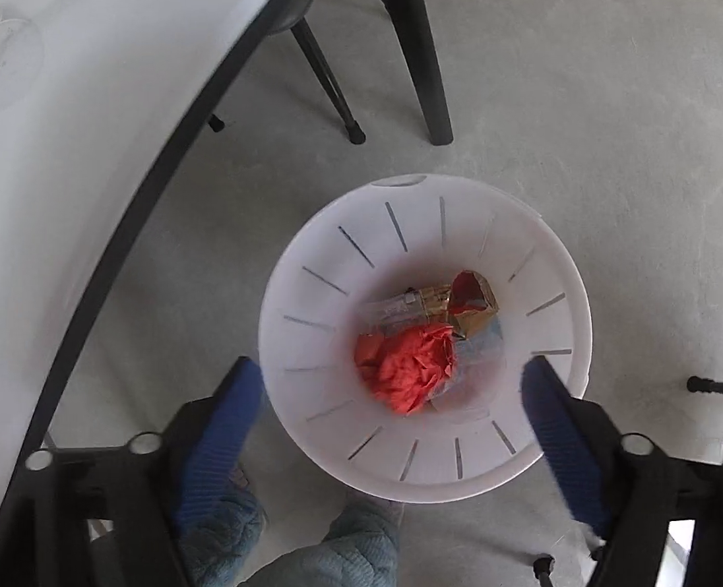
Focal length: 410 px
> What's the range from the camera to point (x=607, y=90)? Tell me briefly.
About 79.4 centimeters.
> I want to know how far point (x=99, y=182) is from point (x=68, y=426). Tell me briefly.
Around 131.4 centimeters.
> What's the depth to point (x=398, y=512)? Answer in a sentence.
It's roughly 71.9 centimeters from the lens.
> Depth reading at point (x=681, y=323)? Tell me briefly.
67.8 centimeters, roughly.
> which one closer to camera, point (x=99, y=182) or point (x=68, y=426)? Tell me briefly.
Closer: point (x=99, y=182)
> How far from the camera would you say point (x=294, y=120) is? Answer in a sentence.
The camera is 96.4 centimeters from point (x=294, y=120).
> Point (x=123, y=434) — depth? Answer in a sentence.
The camera is 93.1 centimeters from point (x=123, y=434).
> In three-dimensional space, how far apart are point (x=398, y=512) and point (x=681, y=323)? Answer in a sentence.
It's about 71.5 centimeters.
